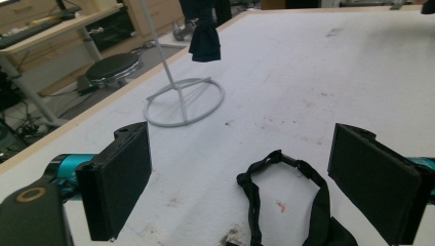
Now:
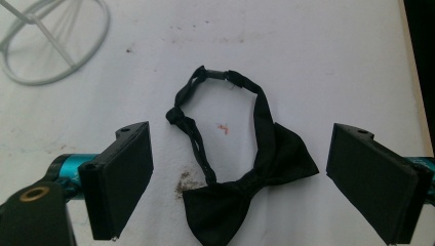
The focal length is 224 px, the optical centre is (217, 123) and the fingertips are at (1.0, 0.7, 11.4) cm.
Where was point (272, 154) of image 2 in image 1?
[321, 243]
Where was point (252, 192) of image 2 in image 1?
out of view
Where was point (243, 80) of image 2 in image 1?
[312, 172]
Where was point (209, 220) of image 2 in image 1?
out of view
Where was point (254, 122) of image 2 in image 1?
[312, 210]
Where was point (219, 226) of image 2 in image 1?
out of view
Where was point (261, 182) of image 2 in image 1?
out of view
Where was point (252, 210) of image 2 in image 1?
out of view
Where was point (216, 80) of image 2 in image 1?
[288, 165]
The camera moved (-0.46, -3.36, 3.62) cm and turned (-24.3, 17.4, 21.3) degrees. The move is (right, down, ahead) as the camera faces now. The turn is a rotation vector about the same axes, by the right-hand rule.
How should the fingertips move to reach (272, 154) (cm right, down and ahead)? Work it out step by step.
In image 1: (321, 243)
Lens distortion: small
Without the rotation = (321, 243) rotated by (24.3, -17.4, -21.3) degrees = (255, 109)
Parallax in y = 109 − 154 = -45 px
Pixels from centre = 109 − 123 = -14 px
Depth = (focal length × move down − pixels from centre × move ahead) ÷ parallax = (224 × (-3.36) − (-14) × 3.62) ÷ (-45) = (-752.64 − (-50.68)) ÷ (-45) = -701.96 ÷ (-45) = 15.6 cm
Right of the camera = (x − centre x) × depth ÷ focal length = (272 − 217) × 15.6 ÷ 224 = 3.8 cm
Down from the camera = (y − centre y) × depth ÷ focal length = (154 − 123) × 15.6 ÷ 224 = 2.2 cm
From the fingertips = (right, down, depth) − fingertips = (3.8, 2.2, 15.6) − (1.0, 0.7, 11.4) = (2.8, 1.5, 4.2) cm
Is that point where the fingertips would close? no
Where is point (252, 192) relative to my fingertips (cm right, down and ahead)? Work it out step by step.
In image 1: out of view, so can't triangulate
Estimated depth ≈ 15.6 cm
Right of the camera = (x − centre x) × depth ÷ focal length = (252 − 217) × 15.6 ÷ 224 = 2.4 cm
Down from the camera = (y − centre y) × depth ÷ focal length = (192 − 123) × 15.6 ÷ 224 = 4.8 cm
From the fingertips = (right, down, depth) − fingertips = (2.4, 4.8, 15.6) − (1.0, 0.7, 11.4) = (1.4, 4.1, 4.2) cm
Is that point where the fingertips would close? no
